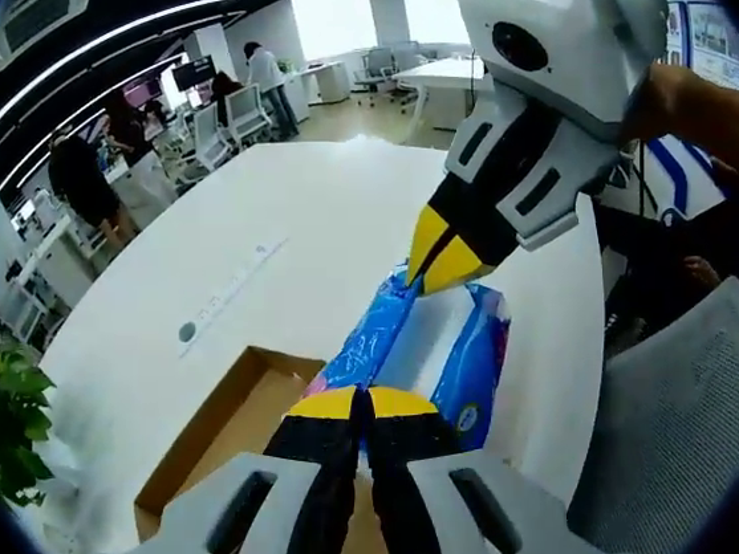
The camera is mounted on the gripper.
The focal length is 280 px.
Pixel (377,104) lies at roughly 3.72m from the camera.
How much farther pixel (198,163) is than pixel (499,282) from the camera: 1.70m.
Of the two, pixel (583,371) and pixel (179,70), the one nearest the camera is pixel (583,371).
Taking pixel (438,390) as the reference, pixel (323,56) is farther away by 3.90m.
The distance of pixel (377,104) from pixel (323,56) is about 1.82m.
The distance from pixel (198,163) to pixel (583,371) is 2.83m.
